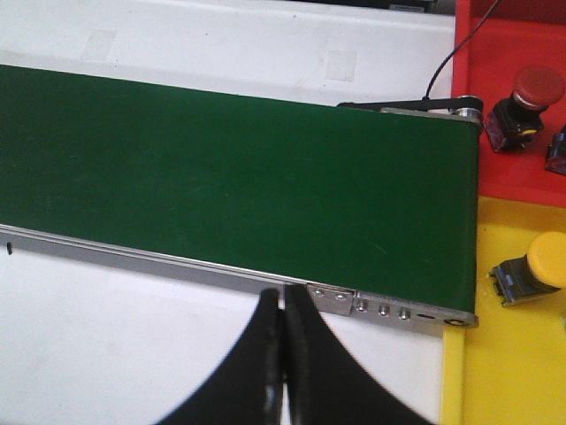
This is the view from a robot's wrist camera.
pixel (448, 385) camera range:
306 mm
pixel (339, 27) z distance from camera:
490 mm
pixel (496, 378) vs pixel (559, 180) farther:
Pixel (559, 180)
